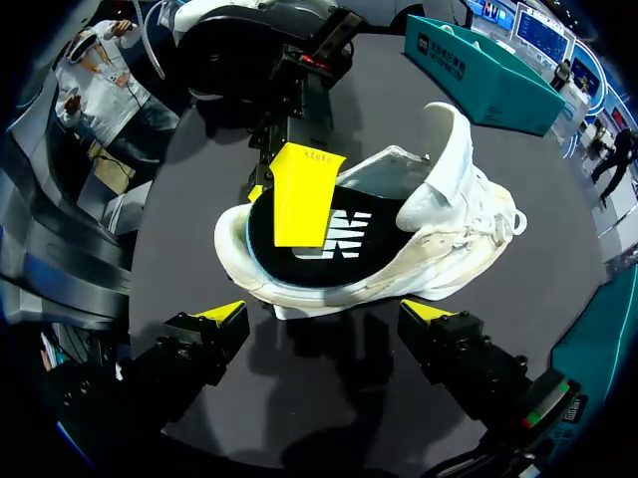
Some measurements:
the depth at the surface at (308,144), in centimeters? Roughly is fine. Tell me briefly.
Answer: From where the picture was taken, the surface at (308,144) is about 8 cm away.
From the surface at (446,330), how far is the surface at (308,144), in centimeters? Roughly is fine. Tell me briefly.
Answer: Measured in 3D, the distance from the surface at (446,330) to the surface at (308,144) is 9 cm.
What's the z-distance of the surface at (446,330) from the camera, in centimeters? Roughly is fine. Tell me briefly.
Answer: In this image, the depth of the surface at (446,330) is roughly 6 cm.
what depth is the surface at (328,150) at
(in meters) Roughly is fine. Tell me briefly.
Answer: Measured from the camera, the surface at (328,150) is 0.09 m away.
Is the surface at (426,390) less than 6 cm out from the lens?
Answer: no
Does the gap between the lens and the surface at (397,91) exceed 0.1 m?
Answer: yes
